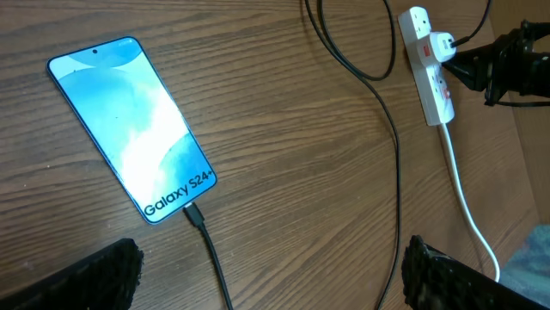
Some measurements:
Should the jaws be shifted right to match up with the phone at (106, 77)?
No
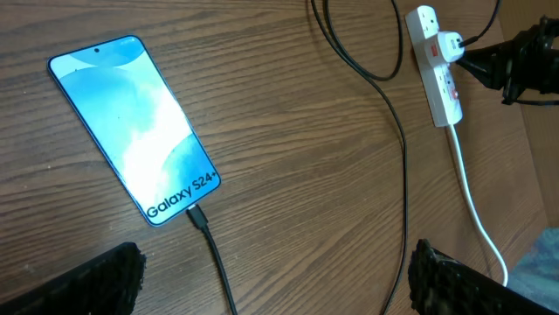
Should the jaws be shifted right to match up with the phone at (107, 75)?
No
